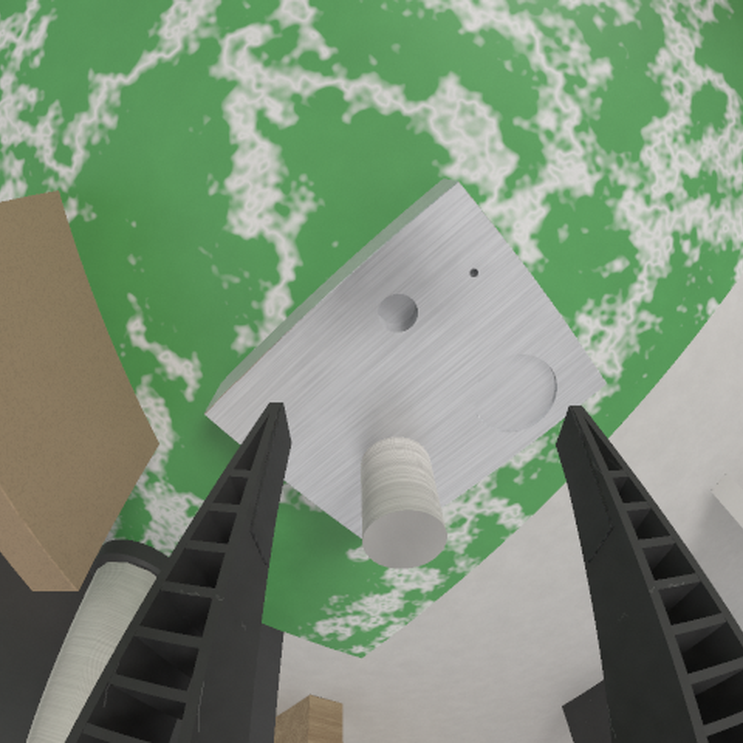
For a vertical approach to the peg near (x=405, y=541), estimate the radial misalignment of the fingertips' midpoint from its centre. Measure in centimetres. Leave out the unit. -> 8.9
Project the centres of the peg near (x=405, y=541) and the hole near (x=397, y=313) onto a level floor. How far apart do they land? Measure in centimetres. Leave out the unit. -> 9.0
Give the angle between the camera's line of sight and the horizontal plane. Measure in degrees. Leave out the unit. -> 65
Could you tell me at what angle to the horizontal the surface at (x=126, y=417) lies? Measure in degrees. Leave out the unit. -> 90
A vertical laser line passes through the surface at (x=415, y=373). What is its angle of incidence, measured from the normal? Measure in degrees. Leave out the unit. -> 0
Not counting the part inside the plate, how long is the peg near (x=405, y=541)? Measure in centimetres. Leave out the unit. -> 6.0
